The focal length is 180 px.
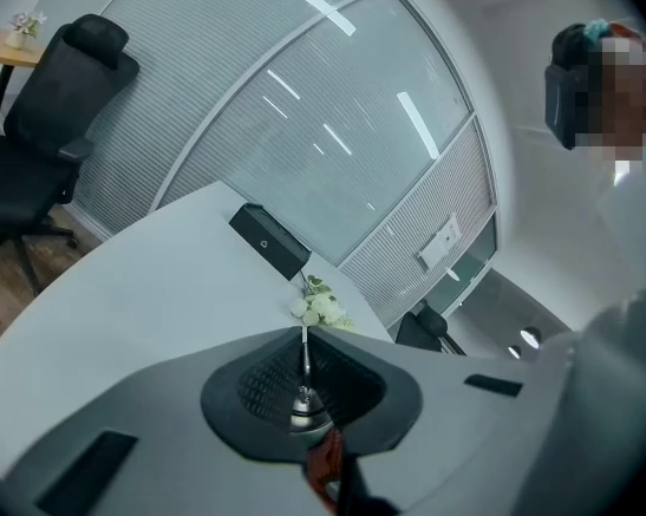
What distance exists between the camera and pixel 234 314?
0.838 feet

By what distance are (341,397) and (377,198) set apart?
110.1 centimetres

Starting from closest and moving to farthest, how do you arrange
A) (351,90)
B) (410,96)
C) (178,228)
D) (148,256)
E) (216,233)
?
(148,256) → (178,228) → (216,233) → (351,90) → (410,96)

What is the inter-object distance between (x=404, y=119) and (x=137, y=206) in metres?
1.561

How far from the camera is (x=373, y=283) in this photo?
141.7 centimetres

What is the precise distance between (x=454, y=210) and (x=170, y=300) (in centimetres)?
180.5

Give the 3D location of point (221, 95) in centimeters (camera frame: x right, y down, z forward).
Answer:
(-43.4, -71.7, 52.0)

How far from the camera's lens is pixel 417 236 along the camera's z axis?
51.92 inches

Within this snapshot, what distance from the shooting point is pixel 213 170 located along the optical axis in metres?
0.687

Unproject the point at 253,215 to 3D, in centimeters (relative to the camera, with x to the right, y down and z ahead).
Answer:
(-19.0, -11.5, 45.3)

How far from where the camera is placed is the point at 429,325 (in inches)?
43.29

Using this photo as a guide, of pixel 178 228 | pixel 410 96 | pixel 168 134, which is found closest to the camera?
pixel 178 228

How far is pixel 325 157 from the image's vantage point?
824 mm

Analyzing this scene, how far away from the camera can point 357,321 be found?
2.141ft

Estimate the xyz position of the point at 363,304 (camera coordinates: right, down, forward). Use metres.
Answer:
(0.212, 0.243, 0.929)

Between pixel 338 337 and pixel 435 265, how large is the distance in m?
1.803

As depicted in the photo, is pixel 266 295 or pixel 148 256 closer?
pixel 148 256

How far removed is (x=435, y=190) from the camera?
1158 mm

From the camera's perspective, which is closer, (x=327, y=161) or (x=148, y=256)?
(x=148, y=256)

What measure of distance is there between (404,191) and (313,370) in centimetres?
121.9

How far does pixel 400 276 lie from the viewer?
1490mm

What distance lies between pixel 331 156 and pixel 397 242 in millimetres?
786

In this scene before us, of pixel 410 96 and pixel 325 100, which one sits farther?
pixel 410 96
